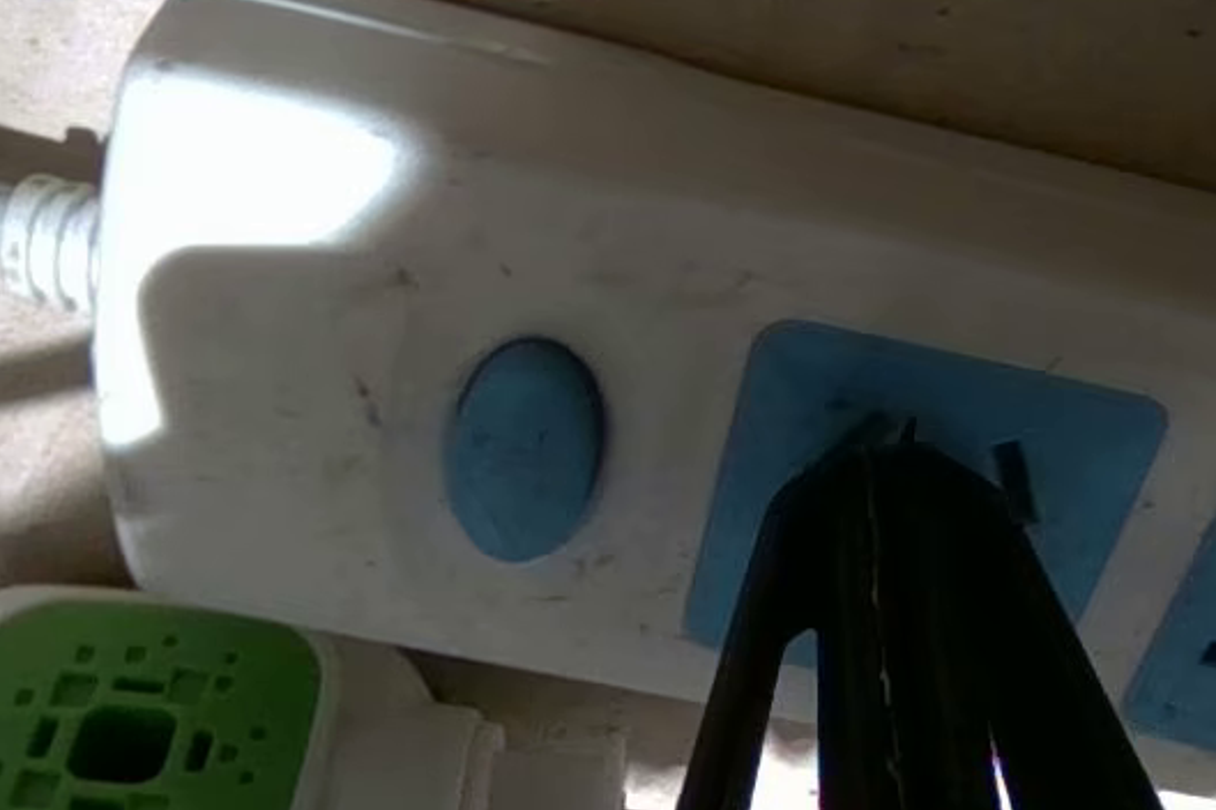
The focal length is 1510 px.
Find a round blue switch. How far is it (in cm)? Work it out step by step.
Pixel: (521, 436)
Endpoints: (445, 449), (602, 449)
Apparent size = 602 − 445 = 157 px
Physical size ≈ 1.3 cm
Depth = focal length × physical size ÷ apparent size = 1510 × 1.3 ÷ 157 = 12.5 cm
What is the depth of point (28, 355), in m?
0.154
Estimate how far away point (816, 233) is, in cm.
11.6
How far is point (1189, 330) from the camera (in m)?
0.119
